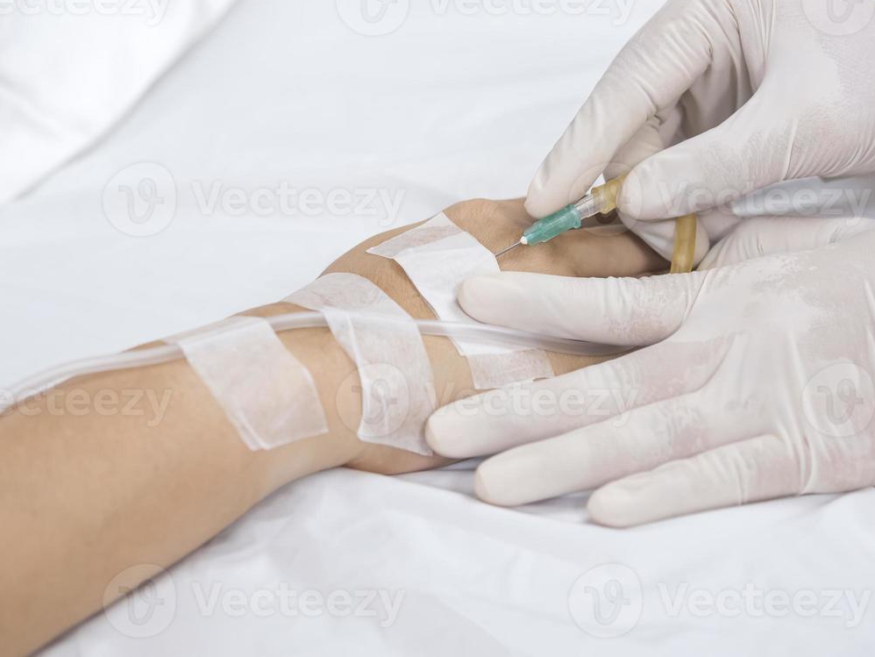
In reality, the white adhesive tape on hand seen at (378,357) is 23mm wide.
